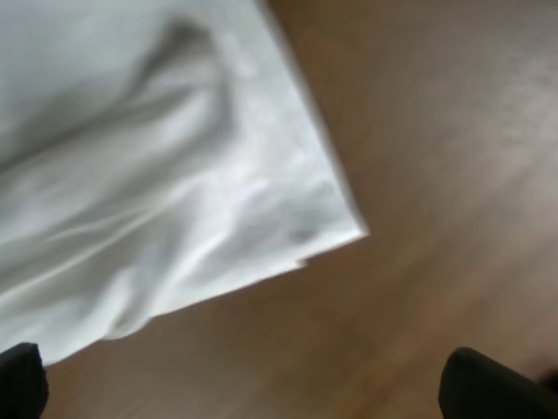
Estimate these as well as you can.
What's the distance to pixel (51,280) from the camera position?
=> Roughly 22.7 cm.
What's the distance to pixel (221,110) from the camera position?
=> Roughly 20.1 cm.
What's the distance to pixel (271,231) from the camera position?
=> Roughly 22.4 cm.
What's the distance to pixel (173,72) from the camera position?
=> Roughly 19.3 cm.
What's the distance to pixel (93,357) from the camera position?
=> Roughly 24.8 cm.
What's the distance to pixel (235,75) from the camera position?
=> Roughly 19.5 cm.
